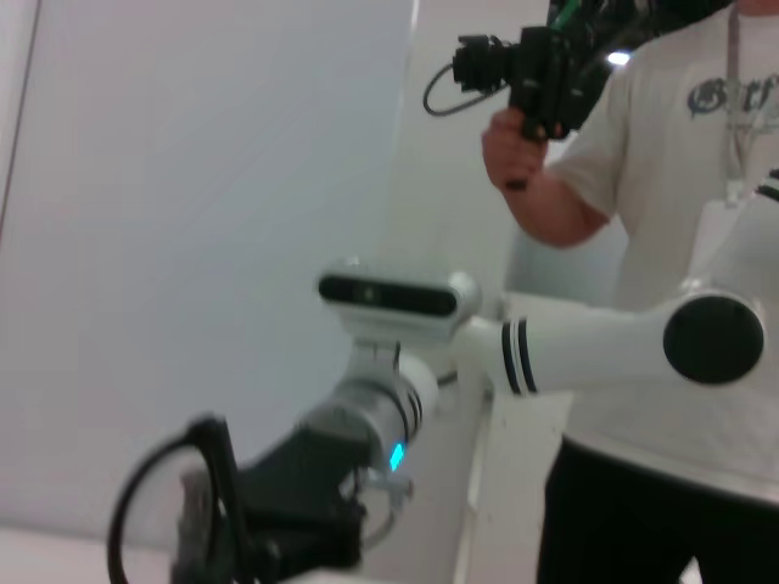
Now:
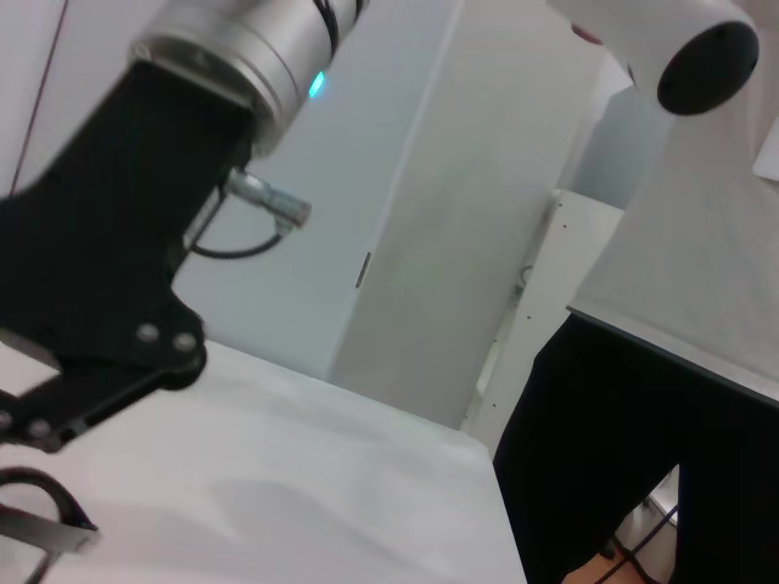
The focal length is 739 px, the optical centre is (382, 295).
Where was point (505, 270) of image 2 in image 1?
[472, 380]
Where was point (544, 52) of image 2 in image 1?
[464, 170]
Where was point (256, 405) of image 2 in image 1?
out of view
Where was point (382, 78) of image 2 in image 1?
[328, 258]
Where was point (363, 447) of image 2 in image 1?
out of view
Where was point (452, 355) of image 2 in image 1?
[437, 477]
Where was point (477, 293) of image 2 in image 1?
[449, 409]
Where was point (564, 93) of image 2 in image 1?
[490, 203]
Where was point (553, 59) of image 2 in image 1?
[473, 174]
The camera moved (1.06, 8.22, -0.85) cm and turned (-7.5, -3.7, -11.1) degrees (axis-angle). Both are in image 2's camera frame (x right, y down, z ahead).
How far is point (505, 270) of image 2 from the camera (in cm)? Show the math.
Same point in image 1: (472, 380)
Lens distortion: small
Corrected for the turn = (472, 380) rotated by (7.5, 3.7, 11.1) degrees = (511, 304)
Shift in y = 304 − 270 = 34 px
Pixels from centre = 304 − 295 = 9 px
Depth = (focal length × move down − pixels from centre × move ahead) / shift = (739 × 8.22 − 9 × (-0.85)) / 34 = (6074.58 − (-7.65)) / 34 = 6082.23 / 34 = 178.9 cm
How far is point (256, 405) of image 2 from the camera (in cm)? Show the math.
Same point in image 1: out of view, so can't triangulate
Depth by eye ≈ 68.0 cm
